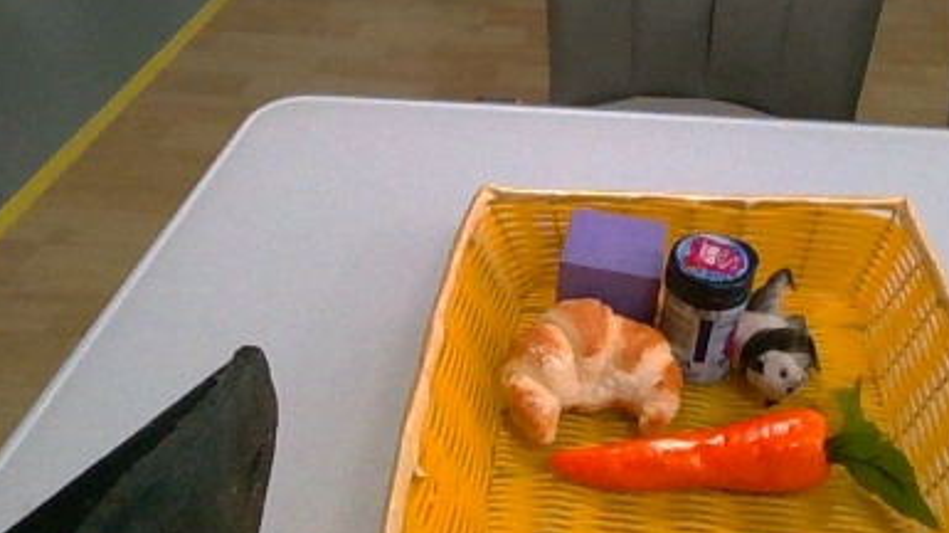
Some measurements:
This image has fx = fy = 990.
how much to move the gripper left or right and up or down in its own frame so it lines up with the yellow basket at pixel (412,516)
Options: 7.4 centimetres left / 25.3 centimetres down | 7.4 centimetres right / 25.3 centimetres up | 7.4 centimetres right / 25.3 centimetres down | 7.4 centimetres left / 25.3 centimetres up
7.4 centimetres left / 25.3 centimetres down
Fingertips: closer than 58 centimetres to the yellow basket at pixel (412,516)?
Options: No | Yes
Yes
